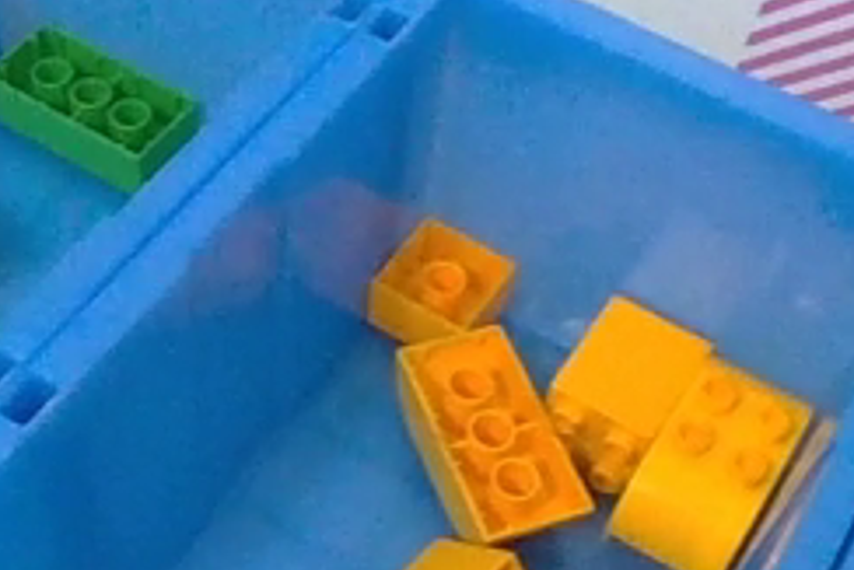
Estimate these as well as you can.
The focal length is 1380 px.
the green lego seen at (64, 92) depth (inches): 17.4
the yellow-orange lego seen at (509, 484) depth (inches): 14.7
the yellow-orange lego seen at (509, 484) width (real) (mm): 37
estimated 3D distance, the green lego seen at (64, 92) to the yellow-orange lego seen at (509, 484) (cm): 19.5
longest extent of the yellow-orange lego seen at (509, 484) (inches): 2.4
